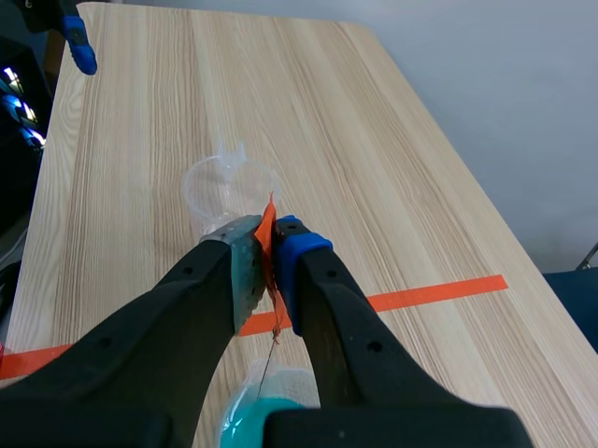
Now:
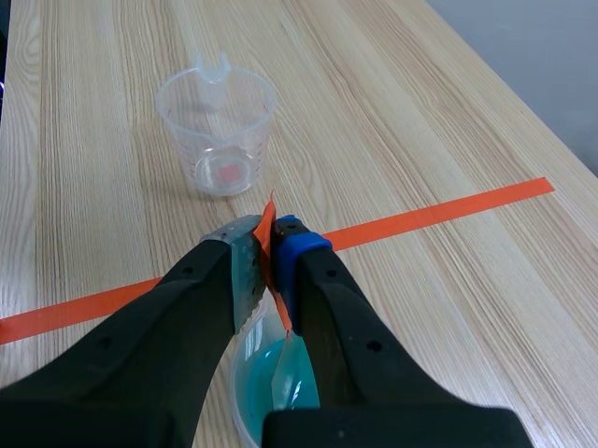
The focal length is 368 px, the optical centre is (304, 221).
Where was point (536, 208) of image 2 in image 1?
[491, 303]
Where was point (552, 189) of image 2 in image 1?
[506, 286]
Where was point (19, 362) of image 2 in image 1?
hidden
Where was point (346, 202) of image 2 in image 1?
hidden
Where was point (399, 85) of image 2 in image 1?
[387, 176]
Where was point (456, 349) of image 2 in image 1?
hidden
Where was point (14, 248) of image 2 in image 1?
[38, 288]
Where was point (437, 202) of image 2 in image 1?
[406, 287]
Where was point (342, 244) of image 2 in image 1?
hidden
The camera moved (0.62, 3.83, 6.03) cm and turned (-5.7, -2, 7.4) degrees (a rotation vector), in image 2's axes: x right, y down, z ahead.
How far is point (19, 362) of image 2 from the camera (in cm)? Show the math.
Match in image 1: hidden, so can't triangulate
Depth by eye ≈ 25.5 cm
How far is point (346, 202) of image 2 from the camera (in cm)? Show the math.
Match in image 1: hidden, so can't triangulate
Depth by eye ≈ 35.9 cm
